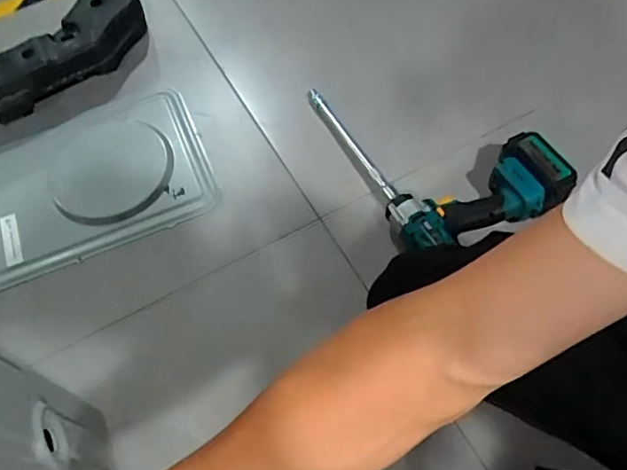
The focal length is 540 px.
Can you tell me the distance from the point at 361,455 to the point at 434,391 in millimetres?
54

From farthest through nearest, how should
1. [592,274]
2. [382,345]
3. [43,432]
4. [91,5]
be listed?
[91,5] → [43,432] → [382,345] → [592,274]

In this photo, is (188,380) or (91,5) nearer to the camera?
(188,380)

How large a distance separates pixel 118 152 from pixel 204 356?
1.316ft

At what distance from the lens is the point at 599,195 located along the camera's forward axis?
263 millimetres

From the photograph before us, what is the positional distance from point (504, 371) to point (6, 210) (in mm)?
833

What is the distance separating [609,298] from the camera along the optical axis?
0.890 feet

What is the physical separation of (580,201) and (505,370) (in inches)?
3.75

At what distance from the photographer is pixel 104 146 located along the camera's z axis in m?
0.92

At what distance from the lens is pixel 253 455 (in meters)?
0.30

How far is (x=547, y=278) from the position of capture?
27.8 centimetres

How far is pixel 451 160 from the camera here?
87.0cm

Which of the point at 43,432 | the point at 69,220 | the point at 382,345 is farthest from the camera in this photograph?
the point at 69,220

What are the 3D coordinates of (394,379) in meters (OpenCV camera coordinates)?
(0.044, 0.079, 0.305)

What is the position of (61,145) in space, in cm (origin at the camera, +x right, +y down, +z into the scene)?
(-43.1, -15.2, 90.1)

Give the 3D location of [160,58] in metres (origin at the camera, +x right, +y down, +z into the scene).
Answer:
(-0.296, -0.340, 1.020)

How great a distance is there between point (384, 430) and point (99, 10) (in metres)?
0.95

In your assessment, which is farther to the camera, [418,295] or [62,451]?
[62,451]

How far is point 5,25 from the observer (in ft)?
3.35

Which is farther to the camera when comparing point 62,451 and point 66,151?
point 66,151

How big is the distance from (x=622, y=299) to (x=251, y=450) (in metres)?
0.20

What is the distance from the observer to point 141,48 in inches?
40.63

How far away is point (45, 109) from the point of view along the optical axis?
3.203ft
